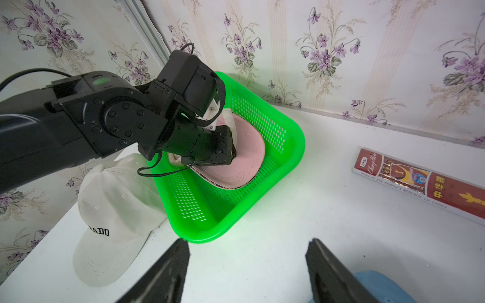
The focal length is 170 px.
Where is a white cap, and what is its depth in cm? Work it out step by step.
Pixel: (115, 199)
Edges: (79, 193), (144, 243)
Apparent size = sqrt((144 - 79)^2 + (243 - 193)^2) = 82 px
Actual size ≈ 15.6 cm
Distance = focal length * actual size / apparent size = 170 * 15.6 / 82 = 32.3 cm
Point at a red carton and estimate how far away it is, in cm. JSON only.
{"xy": [420, 181], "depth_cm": 29.0}
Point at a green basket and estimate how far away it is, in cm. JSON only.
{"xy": [293, 147], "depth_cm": 30.5}
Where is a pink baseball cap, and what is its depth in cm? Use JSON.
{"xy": [249, 152], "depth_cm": 38.6}
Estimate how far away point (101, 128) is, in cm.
15.8
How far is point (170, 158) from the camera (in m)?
0.359
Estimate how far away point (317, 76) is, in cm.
40.5
